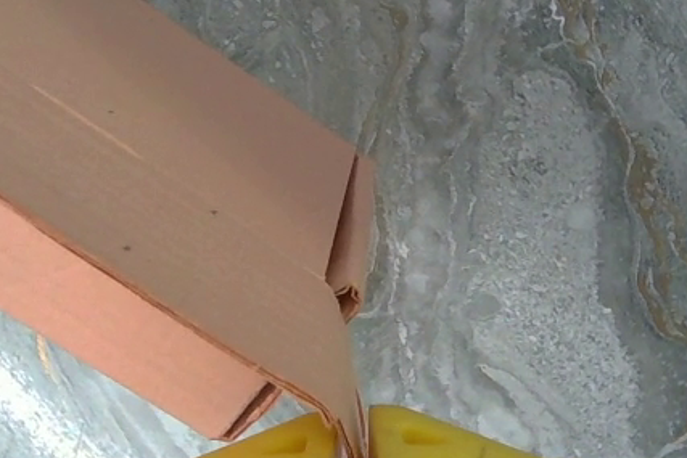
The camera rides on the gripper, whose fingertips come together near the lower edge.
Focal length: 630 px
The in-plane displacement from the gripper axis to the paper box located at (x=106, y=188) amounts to 4 centimeters to the left and 3 centimeters up.
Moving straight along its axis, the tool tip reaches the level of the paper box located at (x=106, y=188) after 2 centimeters.
